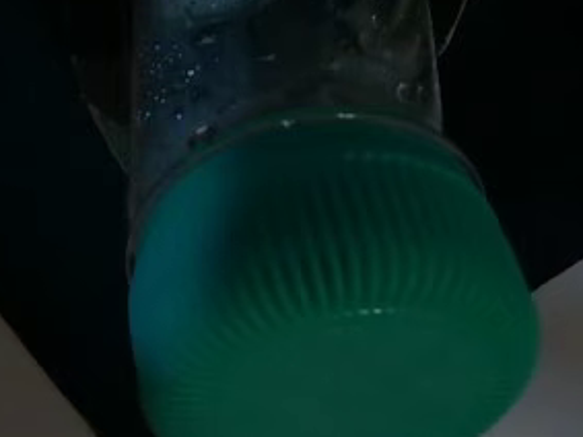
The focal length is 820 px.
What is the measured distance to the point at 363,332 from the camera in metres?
0.065

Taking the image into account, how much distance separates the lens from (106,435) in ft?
2.608

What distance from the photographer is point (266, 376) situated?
6.7 centimetres

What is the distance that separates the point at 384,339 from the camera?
0.216 feet

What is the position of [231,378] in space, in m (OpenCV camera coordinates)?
(-0.005, 0.013, 0.067)

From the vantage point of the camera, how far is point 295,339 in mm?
65

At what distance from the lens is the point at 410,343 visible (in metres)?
0.067

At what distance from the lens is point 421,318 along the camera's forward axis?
6.5 cm

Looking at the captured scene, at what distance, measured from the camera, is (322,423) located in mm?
71

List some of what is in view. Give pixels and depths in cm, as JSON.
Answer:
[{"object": "green cap", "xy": [332, 328], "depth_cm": 6.5}]
